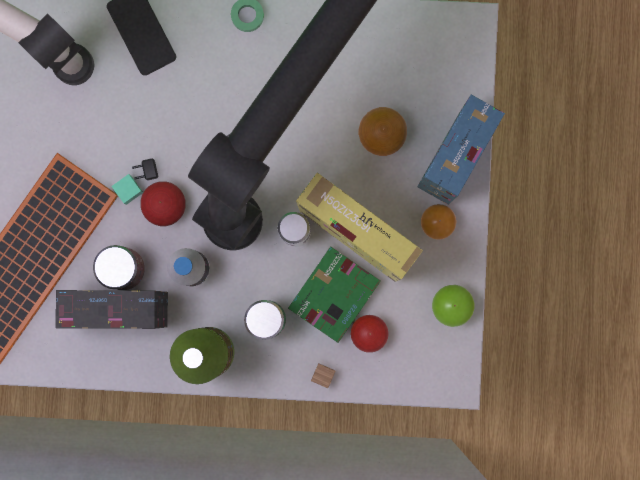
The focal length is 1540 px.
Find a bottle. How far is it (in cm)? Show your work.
Position in the image: (188, 267)
Edges: (188, 248), (188, 285)
Span in the image = 285 - 248 = 37 px
Real span ≈ 6.1 cm
Distance = focal length · real span / span in the image = 1540 · 6.1 / 37 = 253.9 cm
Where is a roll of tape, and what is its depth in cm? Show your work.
Position in the image: (252, 24)
Edges: (231, 16), (263, 16)
Span in the image = 263 - 231 = 32 px
Real span ≈ 5.6 cm
Distance = focal length · real span / span in the image = 1540 · 5.6 / 32 = 269.5 cm
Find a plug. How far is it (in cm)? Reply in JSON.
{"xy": [147, 169], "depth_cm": 266.6}
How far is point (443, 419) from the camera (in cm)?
337.8
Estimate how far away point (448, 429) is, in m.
3.38
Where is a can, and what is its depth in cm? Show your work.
Position in the image: (118, 267)
Edges: (119, 245), (119, 289)
Span in the image = 289 - 245 = 44 px
Real span ≈ 7.3 cm
Distance = focal length · real span / span in the image = 1540 · 7.3 / 44 = 255.5 cm
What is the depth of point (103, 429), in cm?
316.6
